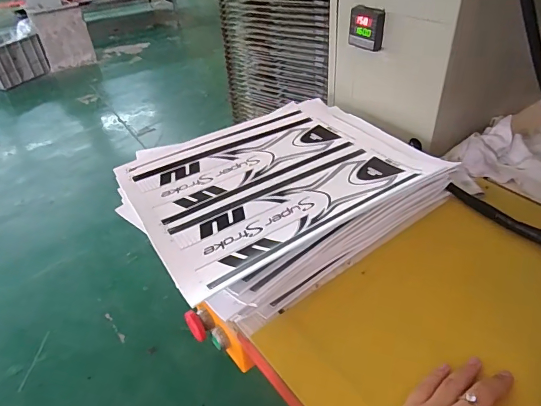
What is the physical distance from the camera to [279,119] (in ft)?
1.98

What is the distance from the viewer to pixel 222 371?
3.856ft

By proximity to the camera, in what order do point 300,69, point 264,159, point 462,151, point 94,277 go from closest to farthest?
point 264,159
point 462,151
point 94,277
point 300,69

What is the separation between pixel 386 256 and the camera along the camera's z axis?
1.489 ft

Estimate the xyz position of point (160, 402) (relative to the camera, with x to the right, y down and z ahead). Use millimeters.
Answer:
(-319, 578, 1175)

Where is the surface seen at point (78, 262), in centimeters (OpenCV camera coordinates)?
(-78.1, 24.1, 165.1)

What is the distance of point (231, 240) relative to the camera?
1.327 ft

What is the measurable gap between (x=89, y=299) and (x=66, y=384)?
33.6 cm

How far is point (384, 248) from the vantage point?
1.520ft

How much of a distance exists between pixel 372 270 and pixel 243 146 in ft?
0.78

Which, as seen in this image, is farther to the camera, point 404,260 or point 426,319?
point 404,260

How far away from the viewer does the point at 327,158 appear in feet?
1.69

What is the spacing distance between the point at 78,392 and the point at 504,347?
1214mm

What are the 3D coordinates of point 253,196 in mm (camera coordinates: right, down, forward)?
(-19, -7, 464)

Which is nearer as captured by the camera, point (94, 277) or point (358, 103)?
point (358, 103)

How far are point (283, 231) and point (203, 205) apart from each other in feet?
0.33

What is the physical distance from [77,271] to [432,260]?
1521 millimetres

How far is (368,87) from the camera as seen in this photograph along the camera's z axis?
1.979 ft

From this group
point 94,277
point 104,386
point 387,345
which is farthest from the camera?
point 94,277

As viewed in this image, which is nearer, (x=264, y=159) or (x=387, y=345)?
(x=387, y=345)

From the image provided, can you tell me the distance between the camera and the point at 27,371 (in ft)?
4.13

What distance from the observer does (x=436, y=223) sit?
477 millimetres

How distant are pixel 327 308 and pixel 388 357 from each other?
7.1 cm
